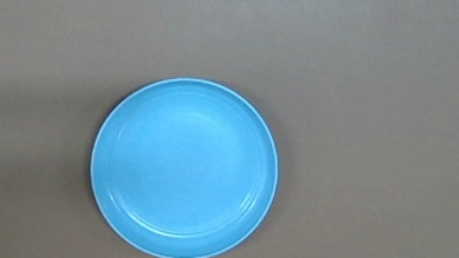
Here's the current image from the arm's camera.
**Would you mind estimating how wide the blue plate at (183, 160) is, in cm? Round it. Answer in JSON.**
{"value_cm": 20}

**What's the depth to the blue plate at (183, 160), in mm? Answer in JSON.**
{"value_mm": 575}

